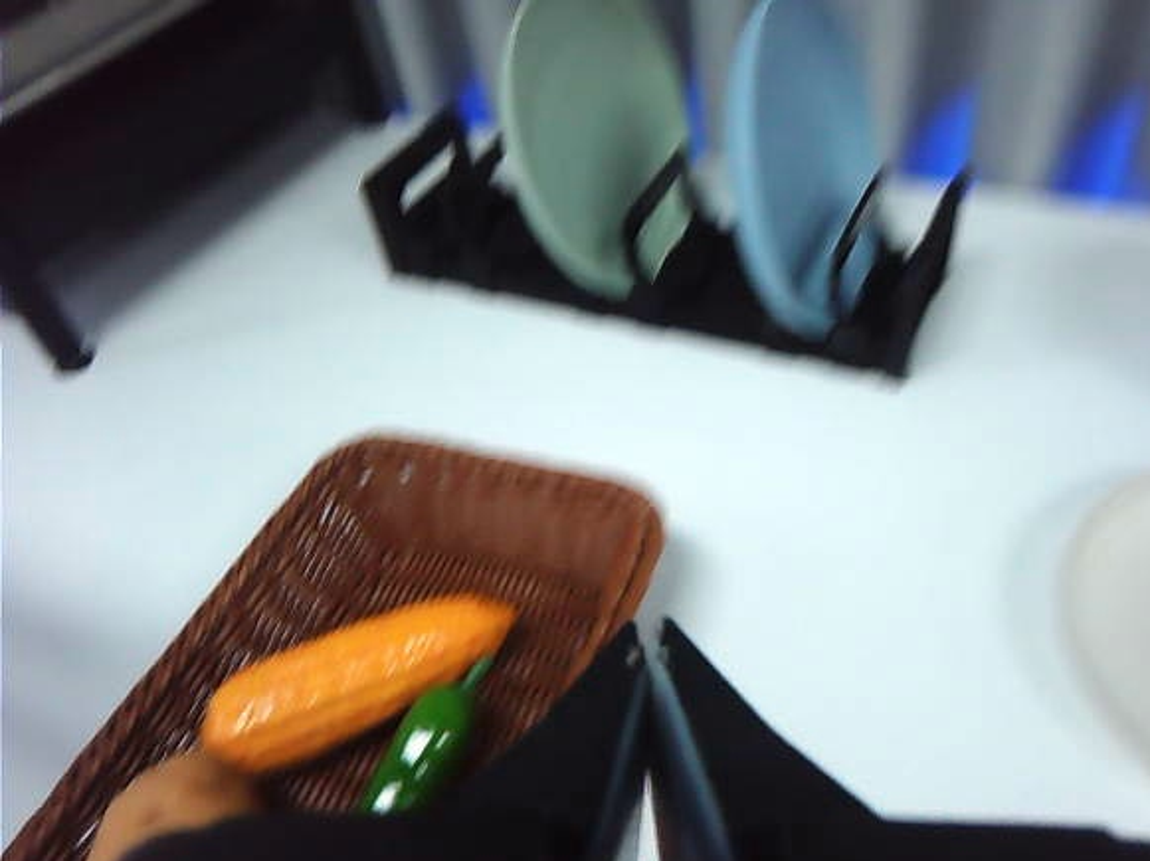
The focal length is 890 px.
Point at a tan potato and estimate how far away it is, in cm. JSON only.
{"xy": [187, 792], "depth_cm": 34.4}
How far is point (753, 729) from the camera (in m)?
0.10
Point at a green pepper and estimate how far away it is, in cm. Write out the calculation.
Location: (428, 743)
Edge pixels: (402, 720), (461, 753)
Span in the image = sqrt((461 - 402)**2 + (753 - 720)**2) = 68 px
Actual span ~ 2.8 cm
Distance from the camera = focal length * actual span / span in the image = 890 * 2.8 / 68 = 36.6 cm
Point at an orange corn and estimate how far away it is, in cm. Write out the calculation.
Location: (284, 711)
Edge pixels: (336, 632), (380, 721)
Span in the image = sqrt((380 - 336)**2 + (721 - 632)**2) = 99 px
Actual span ~ 4.5 cm
Distance from the camera = focal length * actual span / span in the image = 890 * 4.5 / 99 = 40.5 cm
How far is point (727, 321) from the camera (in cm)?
60.5
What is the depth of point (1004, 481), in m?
0.51
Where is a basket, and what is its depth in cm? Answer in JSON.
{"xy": [388, 525], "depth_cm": 48.7}
